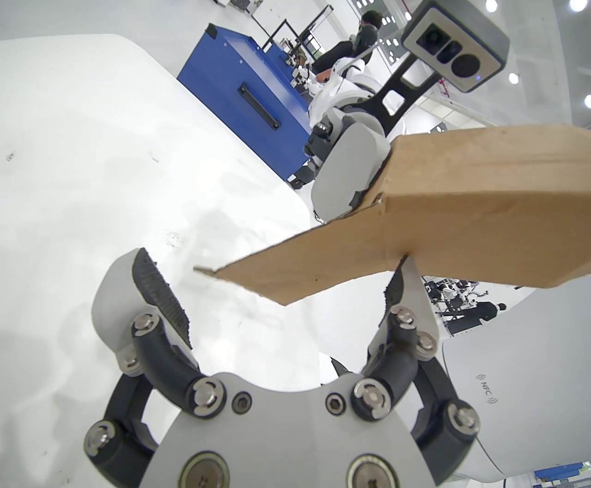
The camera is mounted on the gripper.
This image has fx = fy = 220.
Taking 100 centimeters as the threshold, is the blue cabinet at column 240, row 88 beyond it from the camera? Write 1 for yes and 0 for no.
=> 0
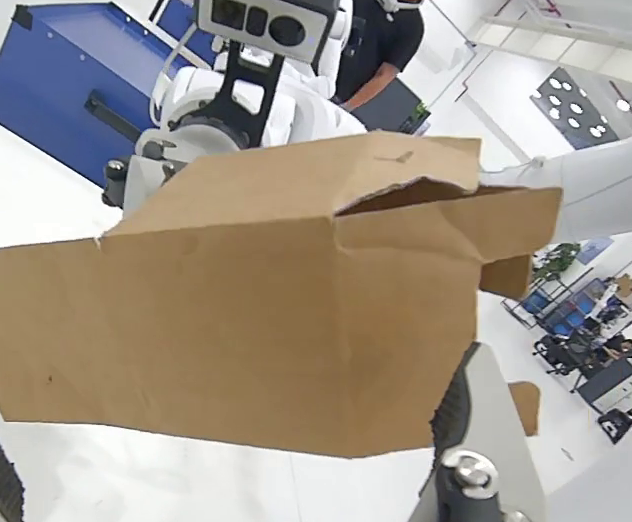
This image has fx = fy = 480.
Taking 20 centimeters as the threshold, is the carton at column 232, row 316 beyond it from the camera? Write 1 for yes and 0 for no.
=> 0
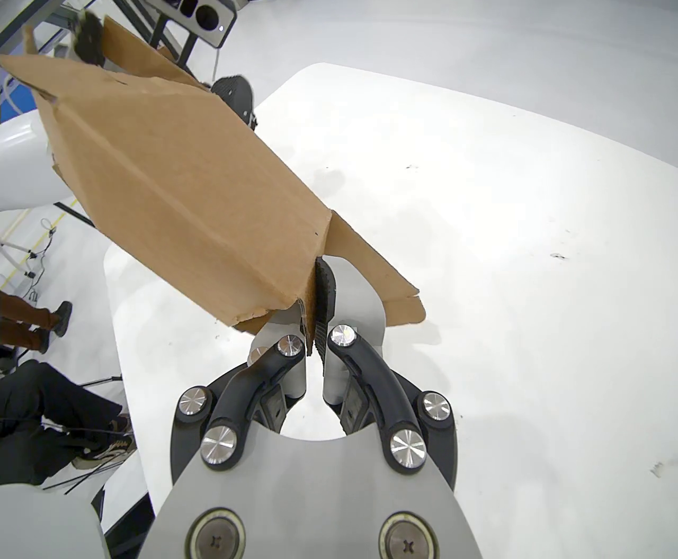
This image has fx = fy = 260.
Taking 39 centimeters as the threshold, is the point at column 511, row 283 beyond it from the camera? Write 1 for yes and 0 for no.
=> 0
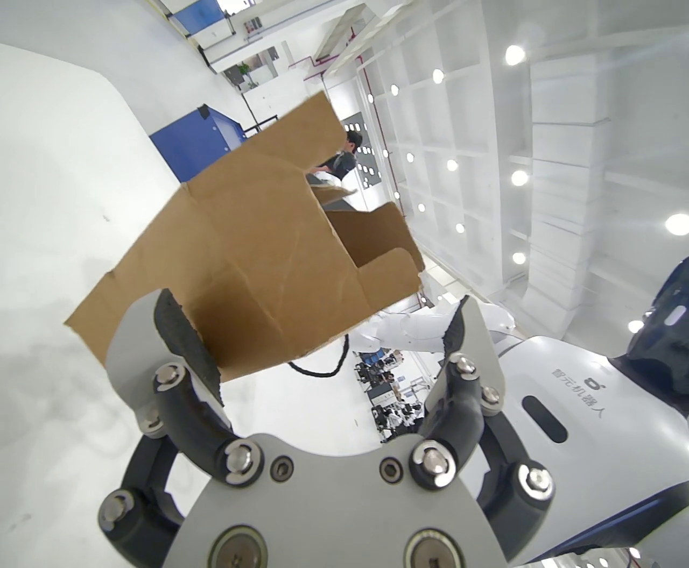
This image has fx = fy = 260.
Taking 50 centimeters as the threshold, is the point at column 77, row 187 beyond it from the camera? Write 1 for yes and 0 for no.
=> 0
